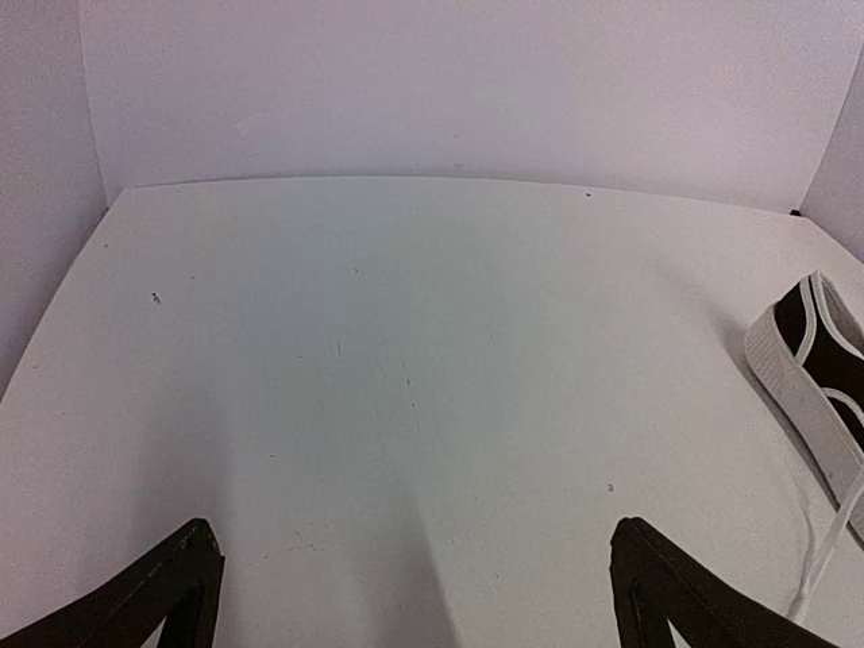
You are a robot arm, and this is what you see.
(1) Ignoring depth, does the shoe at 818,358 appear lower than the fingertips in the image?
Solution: No.
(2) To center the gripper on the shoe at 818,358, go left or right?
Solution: The answer is right.
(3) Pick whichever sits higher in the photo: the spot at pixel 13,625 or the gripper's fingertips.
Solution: In the photo, the gripper's fingertips appear higher than the spot at pixel 13,625.
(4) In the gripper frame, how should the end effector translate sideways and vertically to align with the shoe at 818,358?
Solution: The gripper should go 275 millimetres right and 38 millimetres down.
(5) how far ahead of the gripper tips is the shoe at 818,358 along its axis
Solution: Close to 137 millimetres.
